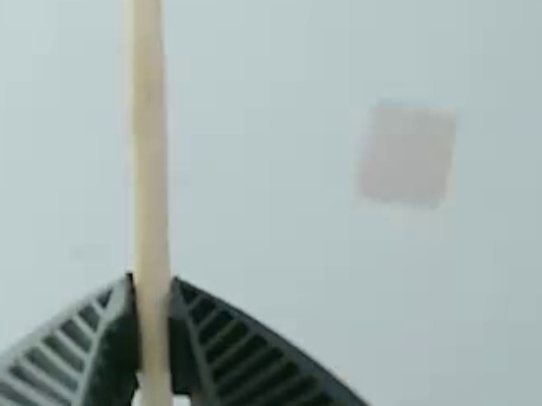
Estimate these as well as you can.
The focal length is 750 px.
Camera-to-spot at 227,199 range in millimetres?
About 439 mm
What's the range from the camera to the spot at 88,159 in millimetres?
About 417 mm
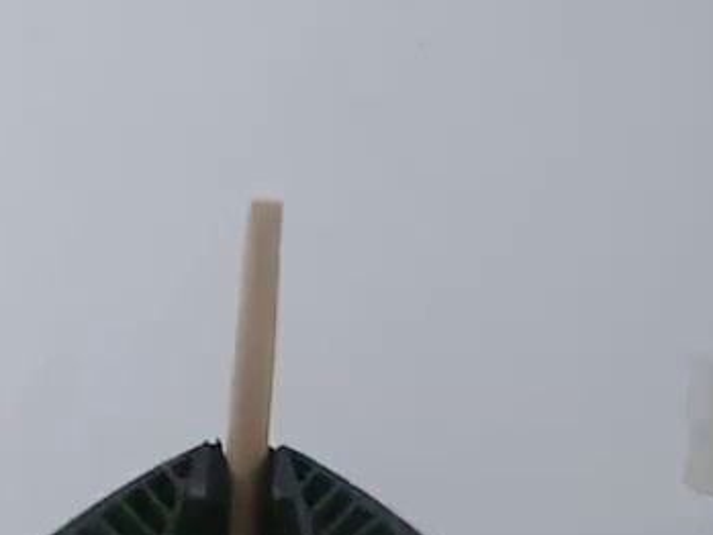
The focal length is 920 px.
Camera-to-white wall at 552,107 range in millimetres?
About 450 mm
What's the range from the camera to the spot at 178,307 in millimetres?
About 503 mm
